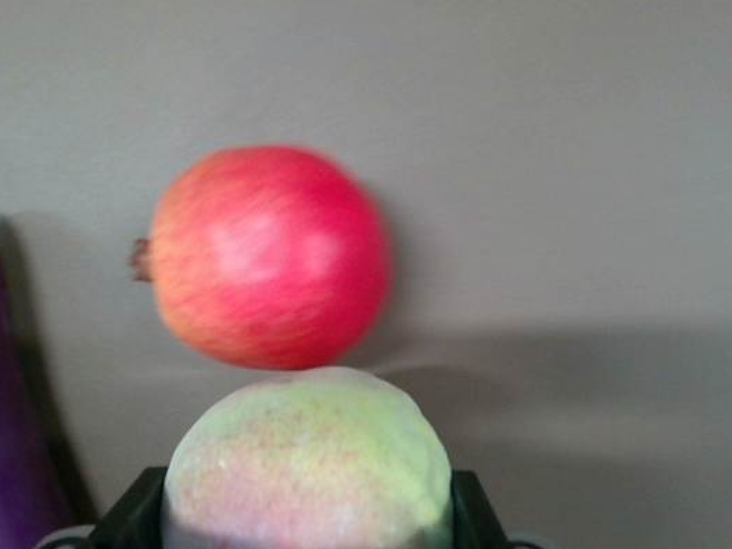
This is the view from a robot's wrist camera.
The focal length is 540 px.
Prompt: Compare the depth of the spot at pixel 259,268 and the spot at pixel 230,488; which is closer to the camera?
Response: the spot at pixel 230,488

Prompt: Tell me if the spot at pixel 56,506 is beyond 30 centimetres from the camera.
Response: no

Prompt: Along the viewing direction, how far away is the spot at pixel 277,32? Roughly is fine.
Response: roughly 22 centimetres

